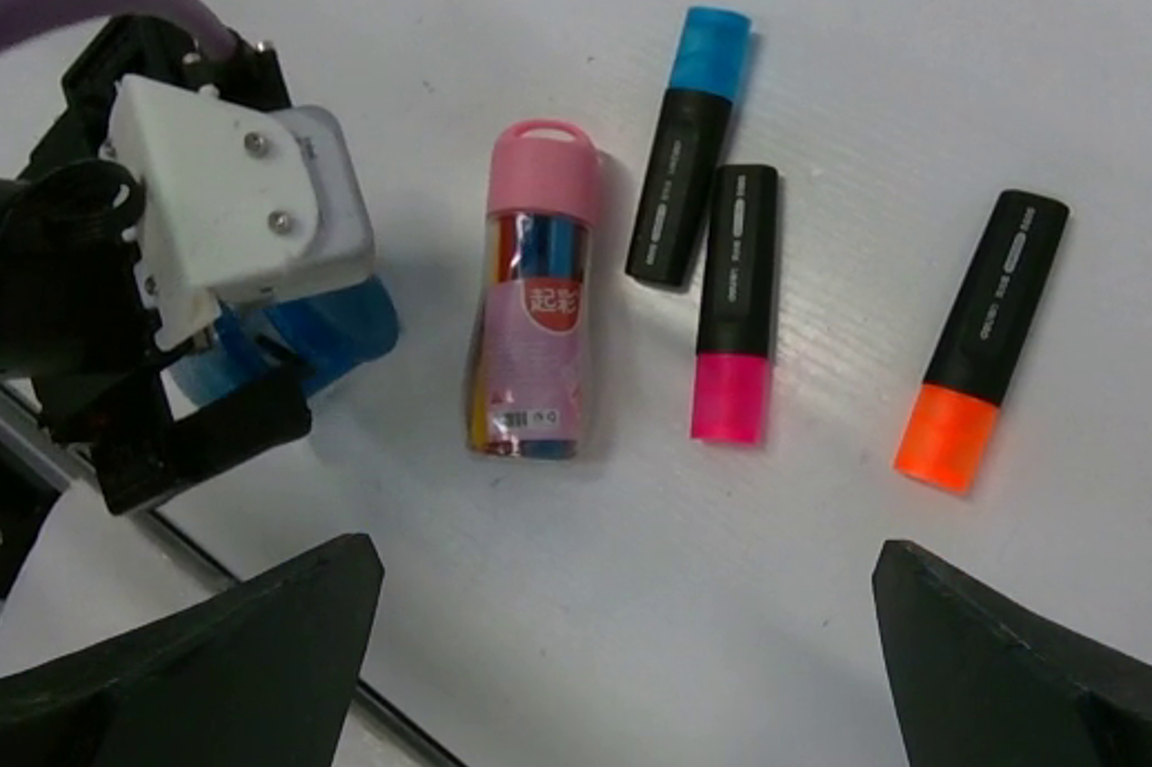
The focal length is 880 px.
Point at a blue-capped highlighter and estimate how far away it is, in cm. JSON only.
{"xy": [697, 105], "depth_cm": 32.9}
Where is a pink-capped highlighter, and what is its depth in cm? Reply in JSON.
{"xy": [737, 296], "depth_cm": 32.3}
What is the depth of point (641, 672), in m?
0.34
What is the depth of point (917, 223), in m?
0.32
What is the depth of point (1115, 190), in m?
0.30
